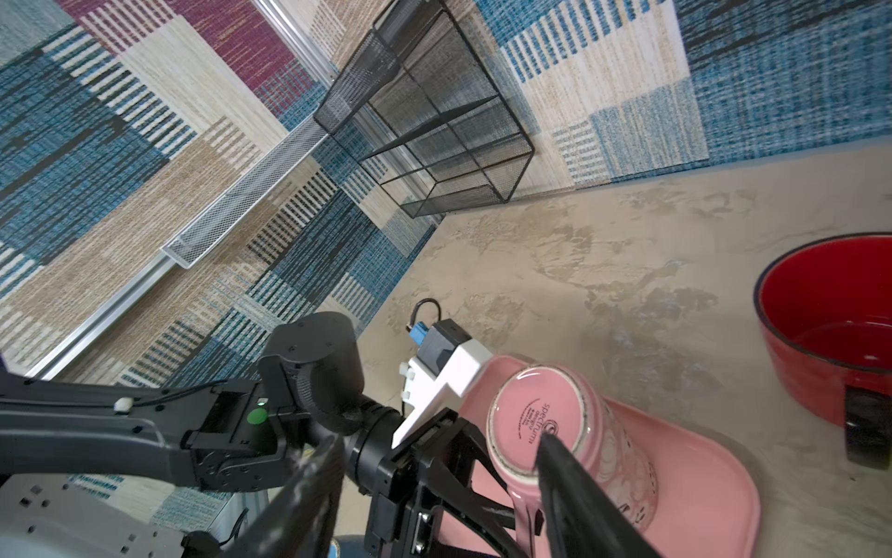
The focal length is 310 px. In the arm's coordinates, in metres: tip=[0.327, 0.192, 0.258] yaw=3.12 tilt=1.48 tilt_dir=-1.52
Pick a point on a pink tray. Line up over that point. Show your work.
Pink tray: at (704, 524)
Going straight down, the gripper lands: below the image
Offset right in the image ≈ 0.050 m
Offset up in the image ≈ 0.040 m
Image right, in the arm's axes = (cos(yaw), sin(yaw)) = (cos(3.12), sin(3.12)) = (-1.000, 0.022)
Image up, in the arm's axes = (-sin(yaw), cos(yaw)) = (-0.022, -1.000)
Move = offset right × image right + offset up × image up = 0.050 × (-1.000, 0.022) + 0.040 × (-0.022, -1.000) = (-0.051, -0.039) m
New position = tip + move = (0.327, 0.192) + (-0.051, -0.039) = (0.276, 0.153) m
Distance to move = √((-0.051)² + (-0.039)²) = 0.064 m
Lined up before moving (within 0.02 m)? 0.064 ≥ 0.02, so no
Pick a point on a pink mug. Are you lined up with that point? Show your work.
Pink mug: at (546, 400)
Going straight down, the gripper lands: below the image
Offset right in the image ≈ 0.003 m
Offset up in the image ≈ 0.087 m
Image right, in the arm's axes = (cos(yaw), sin(yaw)) = (cos(3.12), sin(3.12)) = (-1.000, 0.022)
Image up, in the arm's axes = (-sin(yaw), cos(yaw)) = (-0.022, -1.000)
Move = offset right × image right + offset up × image up = 0.003 × (-1.000, 0.022) + 0.087 × (-0.022, -1.000) = (-0.005, -0.087) m
New position = tip + move = (0.327, 0.192) + (-0.005, -0.087) = (0.322, 0.105) m
Distance to move = √((-0.005)² + (-0.087)²) = 0.087 m
Lined up (within 0.02 m)? 0.087 ≥ 0.02, so no
